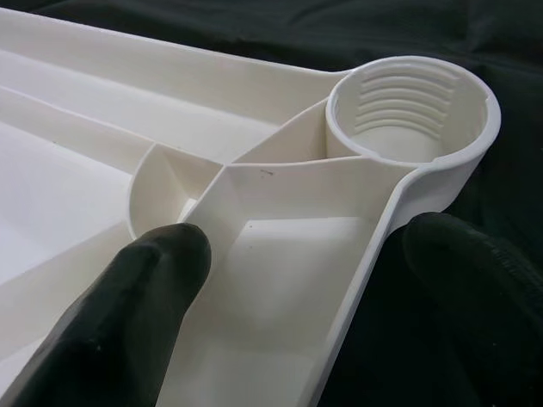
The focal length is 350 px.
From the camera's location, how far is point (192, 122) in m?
0.182

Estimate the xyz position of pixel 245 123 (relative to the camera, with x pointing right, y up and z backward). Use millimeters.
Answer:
(-13, 41, -178)

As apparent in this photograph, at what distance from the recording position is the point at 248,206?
13.8cm

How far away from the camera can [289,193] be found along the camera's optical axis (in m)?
0.130

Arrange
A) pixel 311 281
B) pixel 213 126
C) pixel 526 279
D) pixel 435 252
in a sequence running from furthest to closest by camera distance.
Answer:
pixel 213 126 → pixel 311 281 → pixel 435 252 → pixel 526 279

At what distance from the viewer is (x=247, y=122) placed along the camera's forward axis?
17.9 centimetres

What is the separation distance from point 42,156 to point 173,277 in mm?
163

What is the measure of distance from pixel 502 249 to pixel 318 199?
66 millimetres

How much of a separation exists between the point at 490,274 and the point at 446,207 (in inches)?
2.21

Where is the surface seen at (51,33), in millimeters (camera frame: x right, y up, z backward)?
(-135, 105, -215)

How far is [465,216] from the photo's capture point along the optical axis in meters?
0.130

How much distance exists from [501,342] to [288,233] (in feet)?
0.273

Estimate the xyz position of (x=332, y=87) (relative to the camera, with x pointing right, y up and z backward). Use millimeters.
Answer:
(26, 50, -150)

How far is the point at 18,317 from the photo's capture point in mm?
114

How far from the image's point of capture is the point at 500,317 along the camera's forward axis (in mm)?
64

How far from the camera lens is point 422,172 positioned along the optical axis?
99 millimetres

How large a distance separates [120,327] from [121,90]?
0.609ft

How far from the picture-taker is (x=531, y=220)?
0.120 meters

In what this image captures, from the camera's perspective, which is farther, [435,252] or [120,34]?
[120,34]

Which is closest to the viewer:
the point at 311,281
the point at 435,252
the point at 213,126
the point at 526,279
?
the point at 526,279

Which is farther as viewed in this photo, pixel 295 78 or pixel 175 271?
pixel 295 78

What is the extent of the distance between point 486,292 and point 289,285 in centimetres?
6.7
